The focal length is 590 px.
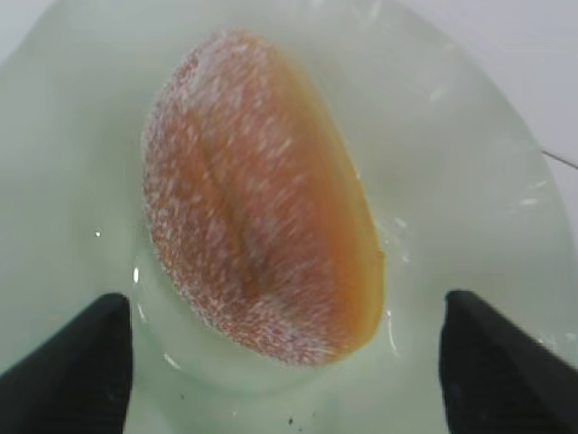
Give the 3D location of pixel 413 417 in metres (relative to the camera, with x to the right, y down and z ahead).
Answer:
(0.049, 0.079, 0.243)

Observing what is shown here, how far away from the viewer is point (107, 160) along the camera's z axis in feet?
0.710

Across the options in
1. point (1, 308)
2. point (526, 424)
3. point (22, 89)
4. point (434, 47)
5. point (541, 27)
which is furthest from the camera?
point (541, 27)

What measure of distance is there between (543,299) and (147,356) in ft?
0.486

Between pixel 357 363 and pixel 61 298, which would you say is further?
pixel 357 363

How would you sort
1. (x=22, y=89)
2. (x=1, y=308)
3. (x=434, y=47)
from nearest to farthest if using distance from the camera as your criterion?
1. (x=22, y=89)
2. (x=1, y=308)
3. (x=434, y=47)

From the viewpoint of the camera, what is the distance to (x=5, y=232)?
0.206m

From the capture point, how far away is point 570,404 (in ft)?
0.265

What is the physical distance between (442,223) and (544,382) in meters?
0.164

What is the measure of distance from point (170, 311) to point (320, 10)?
0.127 m

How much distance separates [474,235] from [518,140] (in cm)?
4.1

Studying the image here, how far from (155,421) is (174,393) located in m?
0.011

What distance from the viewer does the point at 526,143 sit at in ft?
0.764

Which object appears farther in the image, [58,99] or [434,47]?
[434,47]

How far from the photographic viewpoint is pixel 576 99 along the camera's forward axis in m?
0.327

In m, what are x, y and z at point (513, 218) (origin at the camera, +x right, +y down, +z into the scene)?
(0.088, 0.000, 0.235)

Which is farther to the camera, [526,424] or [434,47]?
[434,47]

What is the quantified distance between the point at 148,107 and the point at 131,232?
0.048 m

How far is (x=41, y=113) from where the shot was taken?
0.187m

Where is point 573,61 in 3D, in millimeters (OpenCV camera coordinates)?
(160, -87, 334)

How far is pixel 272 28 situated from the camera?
219 millimetres

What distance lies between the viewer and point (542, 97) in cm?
32.0

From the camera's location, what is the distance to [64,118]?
0.194 meters
